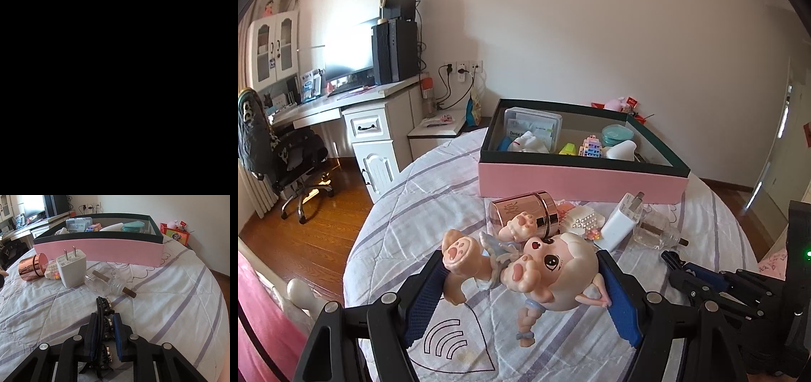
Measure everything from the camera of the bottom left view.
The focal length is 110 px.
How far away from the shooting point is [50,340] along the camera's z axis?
0.322 feet

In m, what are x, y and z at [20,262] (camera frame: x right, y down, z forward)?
(-0.180, -0.052, 0.151)

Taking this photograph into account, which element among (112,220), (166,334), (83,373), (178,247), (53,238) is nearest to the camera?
(83,373)

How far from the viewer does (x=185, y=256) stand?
22.1 cm

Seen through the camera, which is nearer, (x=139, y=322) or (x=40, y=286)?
(x=139, y=322)

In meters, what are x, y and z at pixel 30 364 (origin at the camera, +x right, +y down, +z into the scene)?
(-0.049, 0.046, 0.040)

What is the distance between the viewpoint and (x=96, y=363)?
78 millimetres

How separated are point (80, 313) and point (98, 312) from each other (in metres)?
0.03

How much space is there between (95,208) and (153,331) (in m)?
1.46

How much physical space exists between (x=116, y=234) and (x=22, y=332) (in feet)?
0.66

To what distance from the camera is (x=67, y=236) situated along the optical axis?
17.9 cm

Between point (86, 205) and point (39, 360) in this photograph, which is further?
point (86, 205)

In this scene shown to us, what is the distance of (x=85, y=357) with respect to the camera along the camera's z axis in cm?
5.9

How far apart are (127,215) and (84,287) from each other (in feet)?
1.02

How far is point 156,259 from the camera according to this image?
180mm

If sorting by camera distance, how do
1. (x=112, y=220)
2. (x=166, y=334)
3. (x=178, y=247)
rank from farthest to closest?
1. (x=112, y=220)
2. (x=178, y=247)
3. (x=166, y=334)

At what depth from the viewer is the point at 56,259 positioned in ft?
0.43

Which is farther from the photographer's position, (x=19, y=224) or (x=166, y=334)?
(x=19, y=224)

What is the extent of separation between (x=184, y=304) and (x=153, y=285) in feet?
0.18

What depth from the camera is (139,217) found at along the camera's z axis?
12.58 inches

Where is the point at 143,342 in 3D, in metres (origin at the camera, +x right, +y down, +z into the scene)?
(0.020, 0.037, 0.070)

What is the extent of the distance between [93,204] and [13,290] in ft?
4.54

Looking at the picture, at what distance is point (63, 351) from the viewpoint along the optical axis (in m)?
0.06
